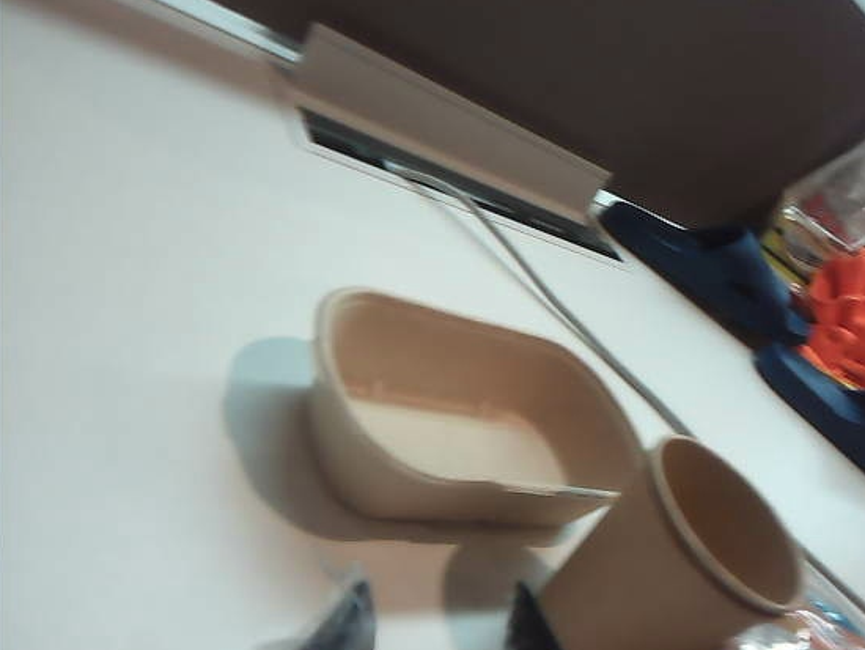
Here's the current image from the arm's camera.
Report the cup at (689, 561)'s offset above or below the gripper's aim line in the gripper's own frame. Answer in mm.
109 millimeters down
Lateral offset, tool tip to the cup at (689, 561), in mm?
69 millimeters right
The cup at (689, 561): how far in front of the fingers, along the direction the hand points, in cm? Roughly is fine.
About 11 centimeters
